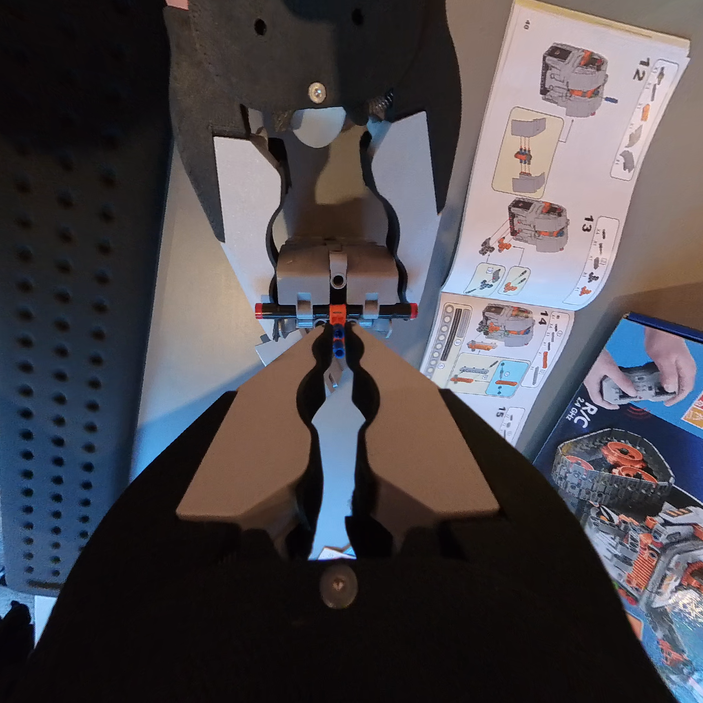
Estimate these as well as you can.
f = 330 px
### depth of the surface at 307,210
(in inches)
Close to 9.5 inches.

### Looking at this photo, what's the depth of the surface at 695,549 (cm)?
The surface at 695,549 sits about 23.3 centimetres away.

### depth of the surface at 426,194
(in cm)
It's roughly 14.5 centimetres from the lens.

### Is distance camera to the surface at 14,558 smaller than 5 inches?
No.

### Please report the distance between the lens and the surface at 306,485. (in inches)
Close to 2.7 inches.

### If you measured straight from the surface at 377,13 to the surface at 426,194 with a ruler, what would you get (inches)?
Somewhere around 2.4 inches.

